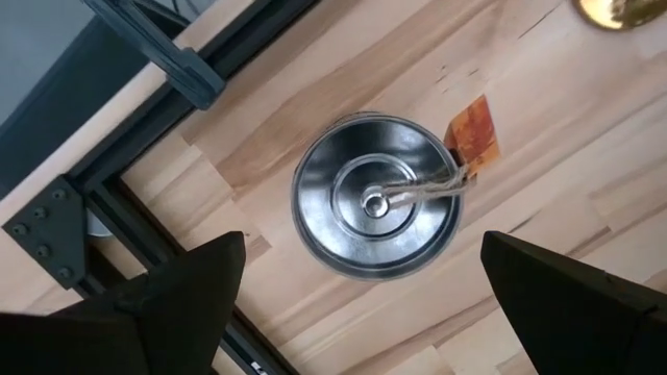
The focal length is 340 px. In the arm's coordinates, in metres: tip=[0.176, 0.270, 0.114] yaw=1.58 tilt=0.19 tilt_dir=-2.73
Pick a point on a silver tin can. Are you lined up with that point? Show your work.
Silver tin can: pixel (376, 243)
Going straight down, the gripper lands at: (366, 218)
Error right in the picture: about 0.005 m
Error up in the picture: about -0.013 m
Picture right, in the arm's axes = (cos(yaw), sin(yaw)) = (cos(1.58), sin(1.58)) = (-0.009, 1.000)
Picture up, in the arm's axes = (-sin(yaw), cos(yaw)) = (-1.000, -0.009)
Move = error right * picture right + error up * picture up = 0.005 * (-0.009, 1.000) + (-0.013) * (-1.000, -0.009) = (0.013, 0.005) m
New position = tip + move = (0.176, 0.270) + (0.013, 0.005) = (0.189, 0.275) m
Distance to move = sqrt(0.013^2 + 0.005^2) = 0.014 m
Lined up (within 0.02 m)? 0.014 < 0.02, so yes
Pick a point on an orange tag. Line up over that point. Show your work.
Orange tag: pixel (471, 142)
Going straight down, the gripper lands at: (366, 218)
Error right in the picture: about 0.047 m
Error up in the picture: about 0.034 m
Picture right, in the arm's axes = (cos(yaw), sin(yaw)) = (cos(1.58), sin(1.58)) = (-0.009, 1.000)
Picture up, in the arm's axes = (-sin(yaw), cos(yaw)) = (-1.000, -0.009)
Move = error right * picture right + error up * picture up = 0.047 * (-0.009, 1.000) + 0.034 * (-1.000, -0.009) = (-0.034, 0.047) m
New position = tip + move = (0.176, 0.270) + (-0.034, 0.047) = (0.142, 0.317) m
Distance to move = sqrt((-0.034)^2 + 0.047^2) = 0.058 m
Lined up before moving (within 0.02 m)? 0.058 >= 0.02, so no
